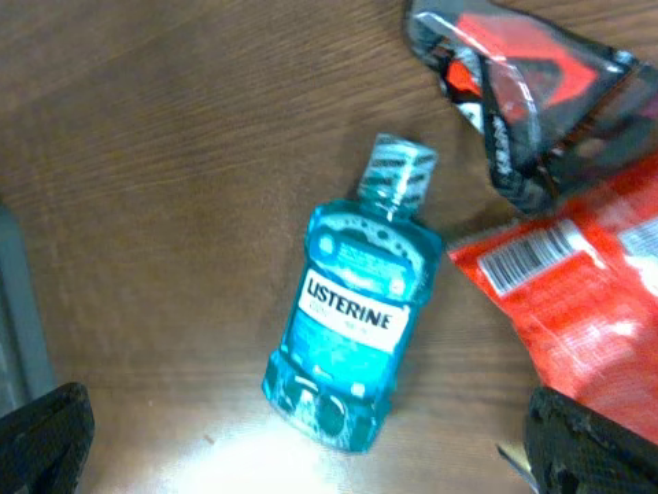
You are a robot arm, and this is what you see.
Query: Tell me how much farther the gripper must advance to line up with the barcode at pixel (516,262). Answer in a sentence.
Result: The approach depth from the fingertips to the barcode at pixel (516,262) is about 10.7 cm.
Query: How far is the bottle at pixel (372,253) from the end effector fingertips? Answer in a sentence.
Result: The gap from the gripper tips to the bottle is around 13.4 cm.
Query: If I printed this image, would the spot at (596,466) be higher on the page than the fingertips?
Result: No.
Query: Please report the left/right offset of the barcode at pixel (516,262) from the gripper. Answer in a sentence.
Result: The lateral offset of the barcode at pixel (516,262) from the gripper fingertips is 9.4 cm to the right.
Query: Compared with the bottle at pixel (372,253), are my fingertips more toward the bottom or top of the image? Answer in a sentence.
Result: The fingertips are nearer the bottom of the image than the bottle at pixel (372,253).
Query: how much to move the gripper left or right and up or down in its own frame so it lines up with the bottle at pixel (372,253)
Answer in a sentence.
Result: It's 3.2 cm to the right and 2.4 cm down in the gripper's frame.
